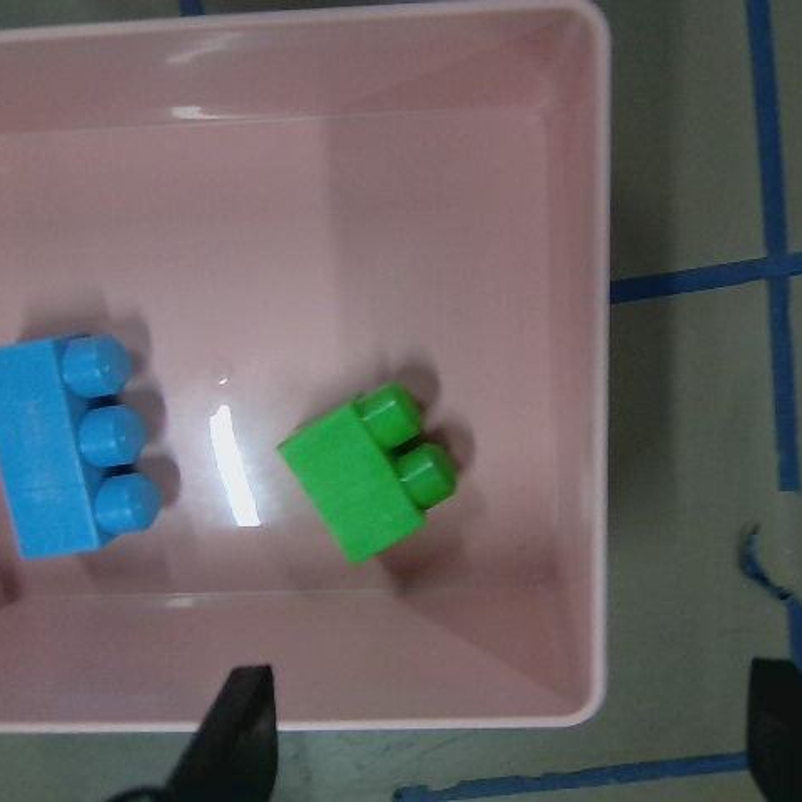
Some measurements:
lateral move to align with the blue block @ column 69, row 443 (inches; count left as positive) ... 7
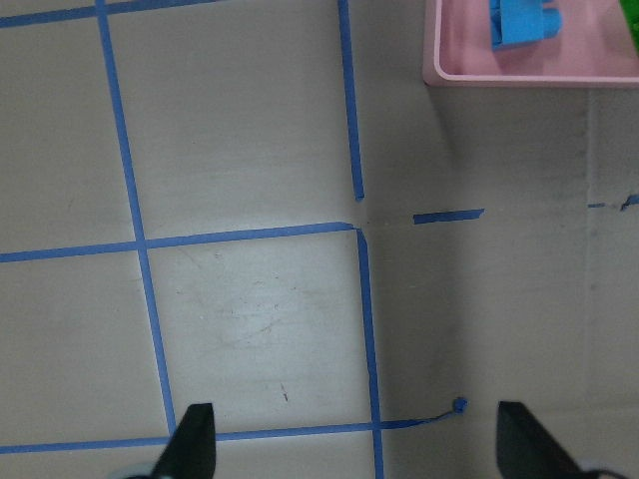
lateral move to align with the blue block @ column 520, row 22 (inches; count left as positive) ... -7
